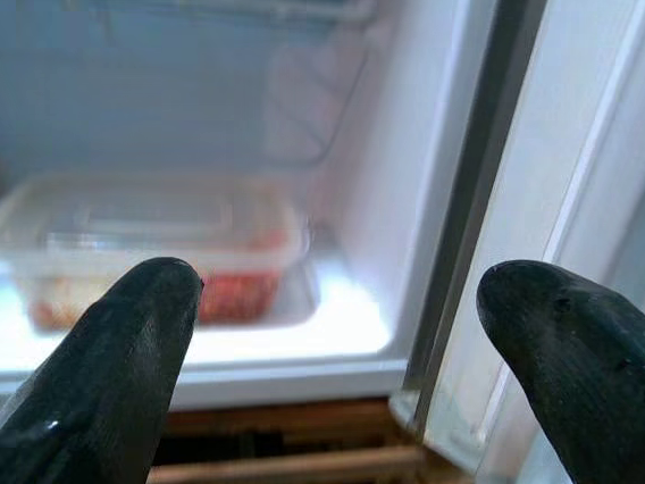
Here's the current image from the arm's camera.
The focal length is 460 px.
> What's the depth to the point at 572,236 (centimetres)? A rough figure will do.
approximately 16 centimetres
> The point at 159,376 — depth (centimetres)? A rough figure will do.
approximately 8 centimetres
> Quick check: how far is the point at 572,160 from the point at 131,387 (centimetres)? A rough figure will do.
approximately 16 centimetres
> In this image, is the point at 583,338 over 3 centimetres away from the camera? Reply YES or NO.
YES
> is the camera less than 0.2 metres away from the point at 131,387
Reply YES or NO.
YES
